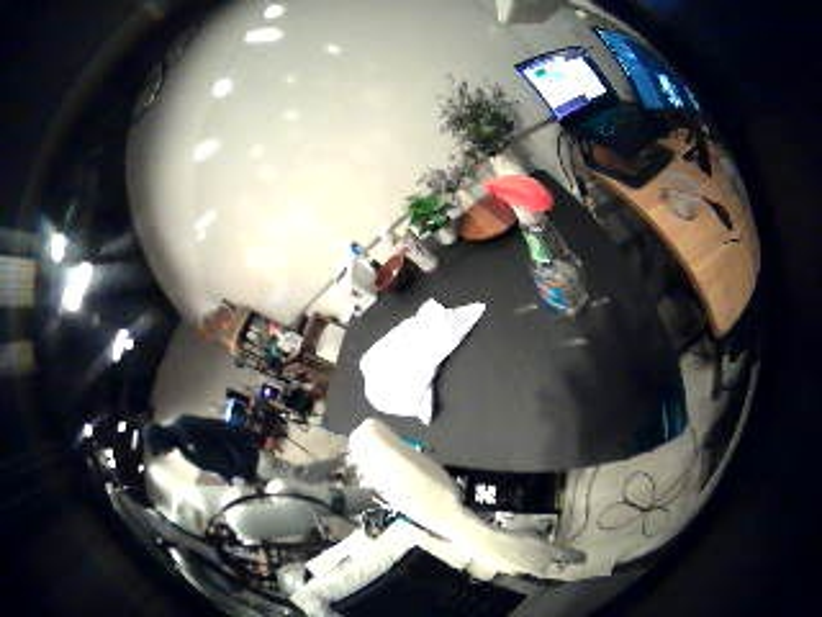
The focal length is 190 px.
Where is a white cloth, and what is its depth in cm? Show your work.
Location: (402, 363)
Edge pixels: (384, 412), (437, 304)
Apparent size = sqrt((437 - 384)^2 + (412 - 304)^2) = 120 px
Actual size ≈ 34.3 cm
Depth = focal length * actual size / apparent size = 190 * 34.3 / 120 = 54.3 cm
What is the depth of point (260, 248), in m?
1.154
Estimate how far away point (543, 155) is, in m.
0.539
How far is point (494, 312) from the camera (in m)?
0.446
